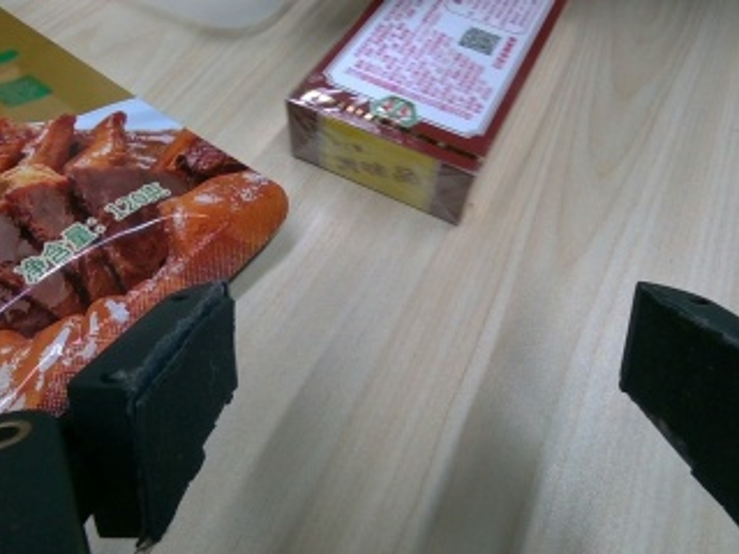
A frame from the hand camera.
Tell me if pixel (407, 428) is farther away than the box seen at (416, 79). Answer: Nope.
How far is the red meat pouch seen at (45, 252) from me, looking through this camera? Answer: The depth is 129 millimeters.
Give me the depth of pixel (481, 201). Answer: About 156 millimeters from the camera.
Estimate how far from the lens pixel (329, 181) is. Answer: It's roughly 157 millimeters from the lens.
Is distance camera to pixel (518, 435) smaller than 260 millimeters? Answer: Yep.
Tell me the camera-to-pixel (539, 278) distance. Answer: Maybe 143 millimeters.
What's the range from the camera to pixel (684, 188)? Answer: Somewhere near 163 millimeters.
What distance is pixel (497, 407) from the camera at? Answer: Depth: 125 millimeters.
